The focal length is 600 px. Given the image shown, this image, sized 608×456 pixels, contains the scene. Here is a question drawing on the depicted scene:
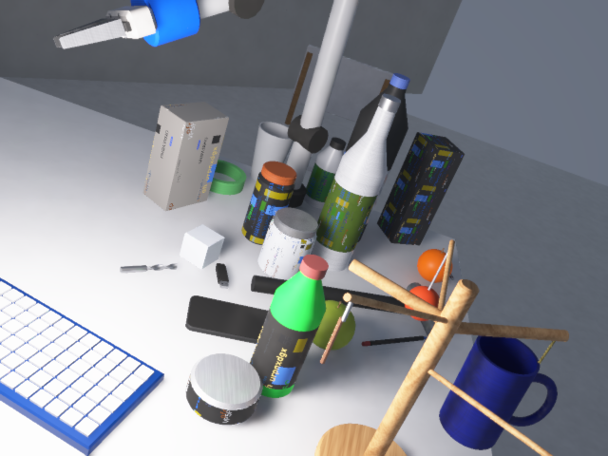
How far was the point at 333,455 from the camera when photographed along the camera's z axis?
0.670 metres

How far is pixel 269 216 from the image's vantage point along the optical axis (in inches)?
38.53

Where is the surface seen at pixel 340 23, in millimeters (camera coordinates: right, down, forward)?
(60, -336, 984)

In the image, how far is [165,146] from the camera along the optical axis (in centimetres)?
97.2

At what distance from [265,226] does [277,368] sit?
329 mm

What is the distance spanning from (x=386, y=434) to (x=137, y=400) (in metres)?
0.270

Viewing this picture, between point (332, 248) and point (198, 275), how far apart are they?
0.755 ft

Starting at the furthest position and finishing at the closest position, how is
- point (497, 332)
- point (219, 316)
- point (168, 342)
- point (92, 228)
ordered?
1. point (92, 228)
2. point (219, 316)
3. point (168, 342)
4. point (497, 332)

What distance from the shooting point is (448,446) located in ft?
2.480

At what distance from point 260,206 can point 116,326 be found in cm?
31.8

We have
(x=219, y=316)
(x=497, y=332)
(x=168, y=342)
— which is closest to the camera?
(x=497, y=332)

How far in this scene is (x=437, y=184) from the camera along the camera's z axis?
3.667ft

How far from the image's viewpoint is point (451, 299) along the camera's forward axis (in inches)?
21.78

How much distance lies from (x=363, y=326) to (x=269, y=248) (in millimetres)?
186

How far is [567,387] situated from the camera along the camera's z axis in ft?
8.554

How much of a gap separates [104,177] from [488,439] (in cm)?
74.7

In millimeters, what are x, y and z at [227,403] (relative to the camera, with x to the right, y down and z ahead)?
(-84, 192, 657)

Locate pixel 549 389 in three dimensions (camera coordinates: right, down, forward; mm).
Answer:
(252, 165, 617)

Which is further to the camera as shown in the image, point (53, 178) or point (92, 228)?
point (53, 178)

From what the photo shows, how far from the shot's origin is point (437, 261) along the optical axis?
1054 mm

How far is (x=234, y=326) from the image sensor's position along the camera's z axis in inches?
31.82

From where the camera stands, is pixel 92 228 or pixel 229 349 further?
pixel 92 228
